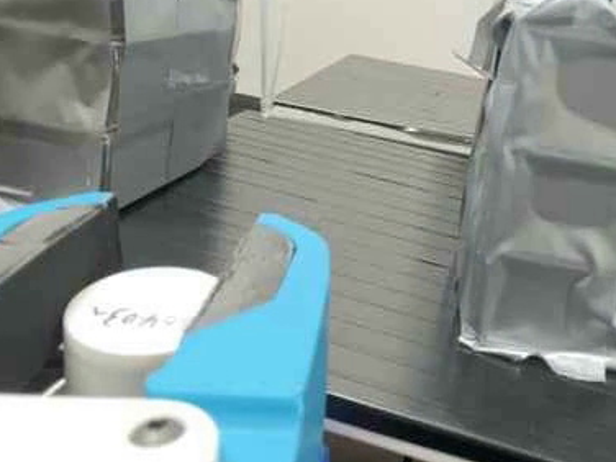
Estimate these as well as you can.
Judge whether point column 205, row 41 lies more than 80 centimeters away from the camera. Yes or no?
no
